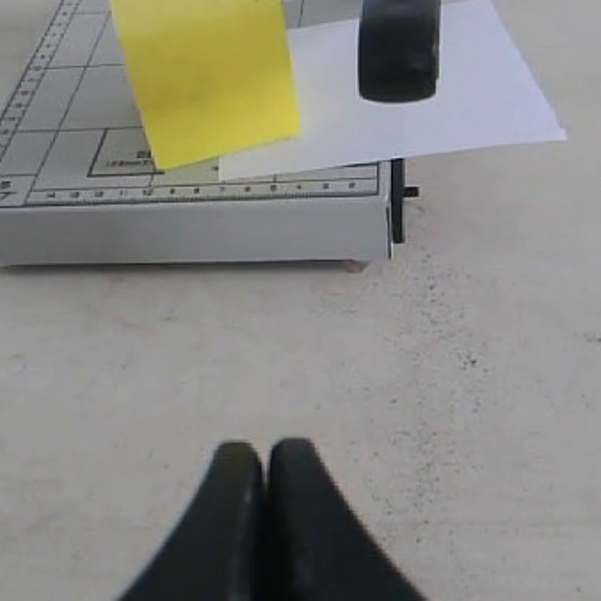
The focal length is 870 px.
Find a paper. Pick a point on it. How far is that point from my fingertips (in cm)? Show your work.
Where the fingertips would meet: pixel (265, 500), depth ~ 12.0 cm
Paper: pixel (198, 11), depth ~ 31.4 cm
Ahead = object depth - fingertip depth = 31.4 - 12.0 = 19.4 cm
Right of the fingertips ~ -2.5 cm
Down from the fingertips ~ -12.4 cm
Distance = sqrt(ahead**2 + right**2 + down**2) = sqrt(19.4**2 + (-2.5)**2 + (-12.4)**2) = 23.2 cm
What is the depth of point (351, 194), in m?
0.324
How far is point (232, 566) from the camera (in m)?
0.084
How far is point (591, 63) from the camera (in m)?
0.425
